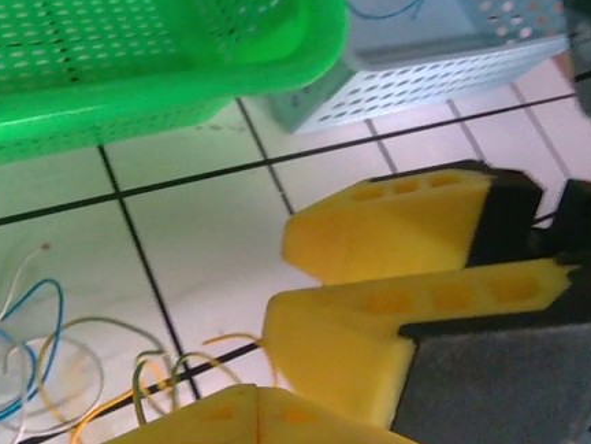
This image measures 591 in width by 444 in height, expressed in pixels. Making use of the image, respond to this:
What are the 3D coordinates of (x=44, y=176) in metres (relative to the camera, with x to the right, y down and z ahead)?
(-0.128, -0.023, 0.264)

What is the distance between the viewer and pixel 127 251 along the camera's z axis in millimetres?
272

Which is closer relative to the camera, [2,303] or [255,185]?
[2,303]

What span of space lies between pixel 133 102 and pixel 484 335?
14.9 cm

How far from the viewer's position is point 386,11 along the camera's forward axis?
0.47m

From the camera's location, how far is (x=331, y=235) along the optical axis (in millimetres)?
166

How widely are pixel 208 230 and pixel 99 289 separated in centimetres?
7.0

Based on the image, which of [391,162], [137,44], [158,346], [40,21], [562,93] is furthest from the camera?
[562,93]

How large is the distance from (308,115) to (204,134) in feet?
0.21

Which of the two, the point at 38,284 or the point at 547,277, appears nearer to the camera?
the point at 547,277

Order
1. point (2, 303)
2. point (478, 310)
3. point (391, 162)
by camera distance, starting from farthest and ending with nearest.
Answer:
point (391, 162)
point (2, 303)
point (478, 310)

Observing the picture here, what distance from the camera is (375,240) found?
16.6 cm

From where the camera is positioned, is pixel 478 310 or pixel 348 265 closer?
pixel 478 310

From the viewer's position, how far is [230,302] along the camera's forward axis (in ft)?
0.95

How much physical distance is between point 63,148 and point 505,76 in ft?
1.21

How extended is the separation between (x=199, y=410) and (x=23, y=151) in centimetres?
20.2

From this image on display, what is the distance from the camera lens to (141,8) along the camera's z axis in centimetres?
33.4

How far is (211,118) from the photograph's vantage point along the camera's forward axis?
13.07 inches

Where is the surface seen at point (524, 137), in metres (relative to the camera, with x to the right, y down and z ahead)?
(0.202, -0.075, 0.498)

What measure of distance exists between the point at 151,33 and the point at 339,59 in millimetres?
126

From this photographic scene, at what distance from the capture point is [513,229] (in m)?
0.17

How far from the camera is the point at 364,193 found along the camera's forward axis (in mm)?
174

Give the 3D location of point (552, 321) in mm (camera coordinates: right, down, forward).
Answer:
(43, 17, 95)
